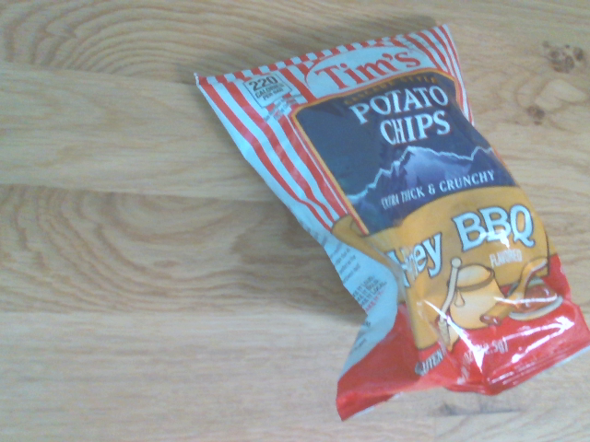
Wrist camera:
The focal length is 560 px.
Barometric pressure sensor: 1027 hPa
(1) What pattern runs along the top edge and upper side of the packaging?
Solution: It has red and white stripes.
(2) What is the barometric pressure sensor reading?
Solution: 1027 hPa
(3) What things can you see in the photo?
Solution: There is a bag of Tim's potato chips lying on a wooden surface.
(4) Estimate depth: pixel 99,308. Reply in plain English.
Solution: The picture puts pixel 99,308 at a depth of 226 millimetres.
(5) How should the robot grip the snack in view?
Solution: Gently, to avoid crushing the contents.
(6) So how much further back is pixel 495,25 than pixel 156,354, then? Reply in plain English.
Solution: The camera's distance to pixel 495,25 is greater than its distance to pixel 156,354 by 65 millimetres.
